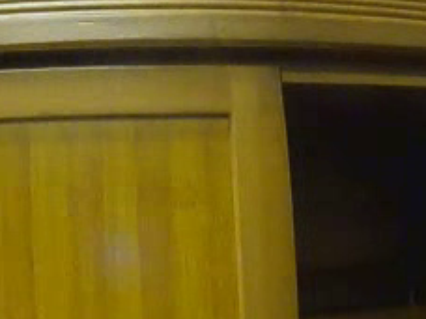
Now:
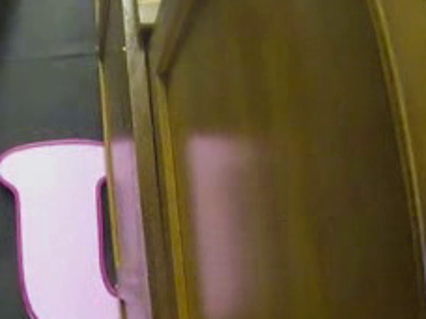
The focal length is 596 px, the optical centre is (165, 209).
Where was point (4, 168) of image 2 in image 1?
out of view
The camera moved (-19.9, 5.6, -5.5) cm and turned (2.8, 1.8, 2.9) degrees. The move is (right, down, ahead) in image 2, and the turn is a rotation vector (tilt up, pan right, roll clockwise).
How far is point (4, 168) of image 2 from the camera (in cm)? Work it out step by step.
Match in image 1: out of view, so can't triangulate
Estimated depth ≈ 72.7 cm
